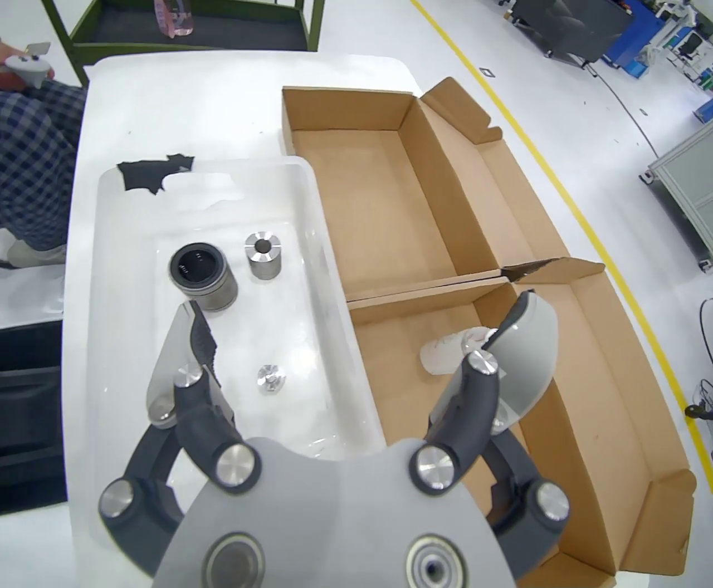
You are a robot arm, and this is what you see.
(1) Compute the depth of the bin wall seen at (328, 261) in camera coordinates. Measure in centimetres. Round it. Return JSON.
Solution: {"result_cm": 24}
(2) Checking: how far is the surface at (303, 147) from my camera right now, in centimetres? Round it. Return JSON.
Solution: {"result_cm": 41}
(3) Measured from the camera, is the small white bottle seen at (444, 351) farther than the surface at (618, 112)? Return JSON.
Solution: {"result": false}
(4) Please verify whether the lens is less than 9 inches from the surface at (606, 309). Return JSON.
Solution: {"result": false}
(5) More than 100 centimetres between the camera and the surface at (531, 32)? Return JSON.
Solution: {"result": true}
